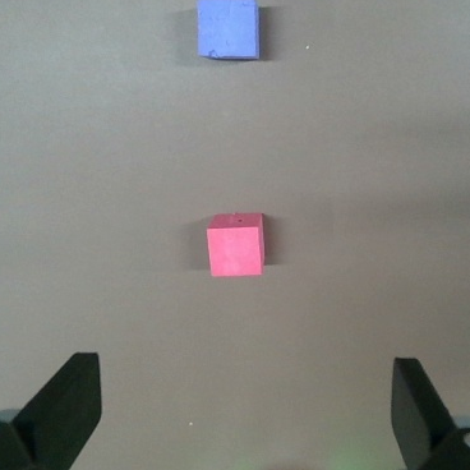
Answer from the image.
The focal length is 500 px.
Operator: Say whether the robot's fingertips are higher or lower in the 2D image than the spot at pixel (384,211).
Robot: The robot's fingertips are lower in the 2D image.
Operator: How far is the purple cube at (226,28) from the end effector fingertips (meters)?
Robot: The fingertips are 0.429 m from the purple cube at (226,28).
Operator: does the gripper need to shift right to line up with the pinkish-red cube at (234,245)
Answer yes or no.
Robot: No.
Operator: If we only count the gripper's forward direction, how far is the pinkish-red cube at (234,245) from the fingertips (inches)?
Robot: Something like 16.0 in.
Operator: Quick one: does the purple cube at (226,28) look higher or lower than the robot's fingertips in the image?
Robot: The purple cube at (226,28) is higher in the image.
